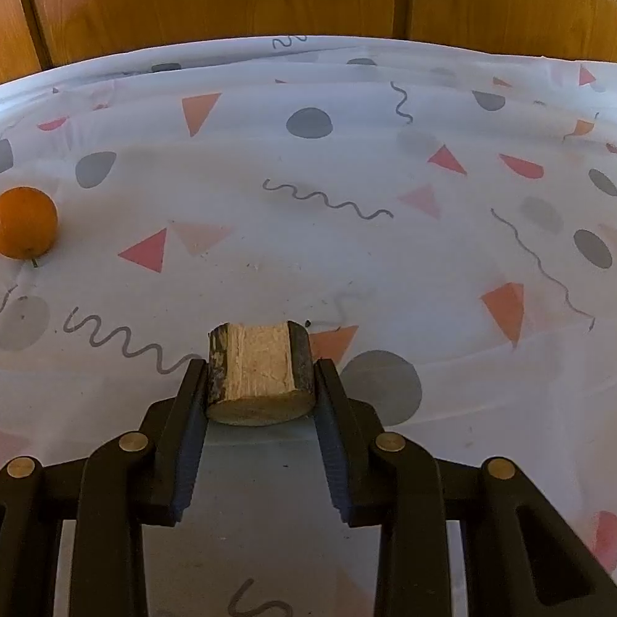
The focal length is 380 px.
How wide do my fingers need to spread to hold the cut wood block at (260, 365)? Reply in plain English. It measures about 2.9 cm.
What's the range from the camera to the orange at (23, 220)? Reply in plain English. Depth: 15.7 cm.
